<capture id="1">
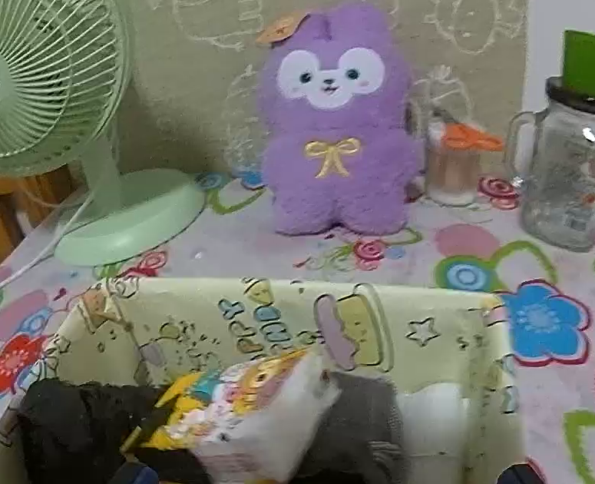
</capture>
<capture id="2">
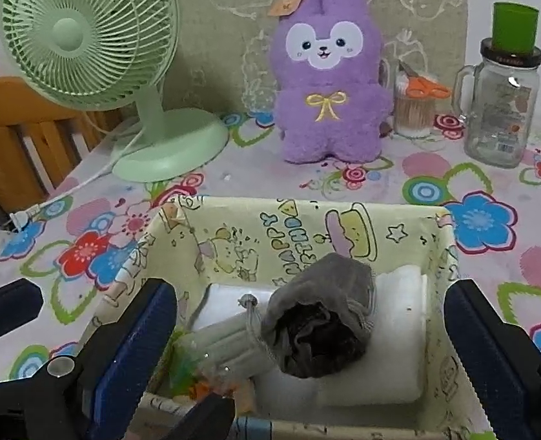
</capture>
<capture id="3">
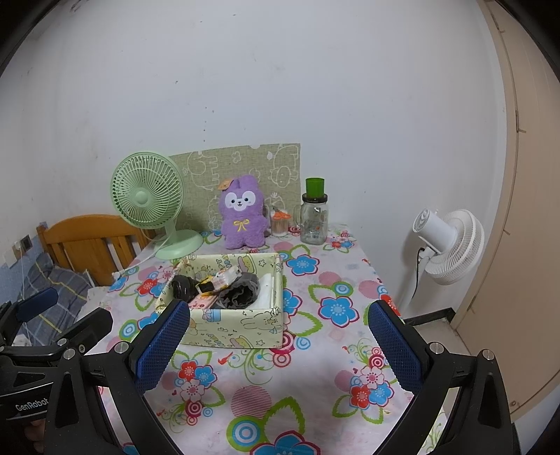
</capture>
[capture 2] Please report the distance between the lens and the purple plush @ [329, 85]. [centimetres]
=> 41.6 cm
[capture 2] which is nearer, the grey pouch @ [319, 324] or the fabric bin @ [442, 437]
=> the fabric bin
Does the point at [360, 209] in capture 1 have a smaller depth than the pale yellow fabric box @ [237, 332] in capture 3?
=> no
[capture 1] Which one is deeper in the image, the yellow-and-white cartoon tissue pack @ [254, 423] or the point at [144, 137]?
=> the point at [144, 137]
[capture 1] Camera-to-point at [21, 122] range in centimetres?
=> 31.4 cm
